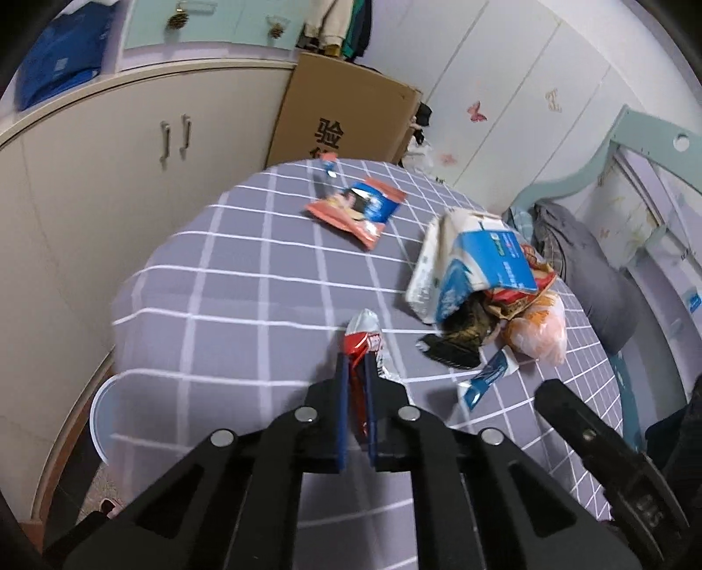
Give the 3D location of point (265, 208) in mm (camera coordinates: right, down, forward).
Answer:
(-70, -67, 200)

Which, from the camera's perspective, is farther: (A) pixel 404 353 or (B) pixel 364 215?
(B) pixel 364 215

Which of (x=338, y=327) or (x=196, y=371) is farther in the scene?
(x=338, y=327)

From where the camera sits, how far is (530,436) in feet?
0.491

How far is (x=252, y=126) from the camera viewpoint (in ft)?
2.480

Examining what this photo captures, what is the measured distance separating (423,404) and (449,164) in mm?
1618

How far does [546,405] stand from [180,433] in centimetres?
17.1

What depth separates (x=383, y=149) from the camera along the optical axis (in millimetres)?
850

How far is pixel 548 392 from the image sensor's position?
101 millimetres

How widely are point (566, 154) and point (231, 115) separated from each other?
1727mm

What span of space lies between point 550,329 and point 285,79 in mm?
1058

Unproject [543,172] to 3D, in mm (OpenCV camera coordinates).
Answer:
(1156, -728, 1212)

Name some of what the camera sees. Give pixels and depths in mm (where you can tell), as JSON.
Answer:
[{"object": "orange plastic bag", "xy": [540, 329], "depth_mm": 171}, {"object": "round table", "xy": [246, 272], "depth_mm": 156}, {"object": "pale blue bin", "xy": [103, 421]}, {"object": "cardboard box", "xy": [347, 118], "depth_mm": 798}]

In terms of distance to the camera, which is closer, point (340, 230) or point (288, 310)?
point (288, 310)

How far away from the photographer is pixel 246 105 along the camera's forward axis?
648 mm

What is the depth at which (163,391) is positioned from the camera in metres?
0.095

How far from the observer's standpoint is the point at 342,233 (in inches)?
8.43

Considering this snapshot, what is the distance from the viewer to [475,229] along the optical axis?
0.182 metres
